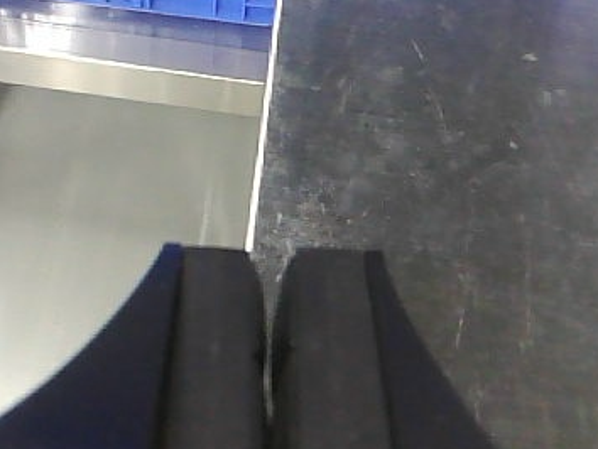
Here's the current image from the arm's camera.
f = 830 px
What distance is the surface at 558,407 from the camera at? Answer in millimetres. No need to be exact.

253

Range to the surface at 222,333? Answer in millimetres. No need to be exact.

103

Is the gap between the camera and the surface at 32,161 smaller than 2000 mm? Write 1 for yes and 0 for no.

1

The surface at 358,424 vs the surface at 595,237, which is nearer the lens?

surface at 358,424

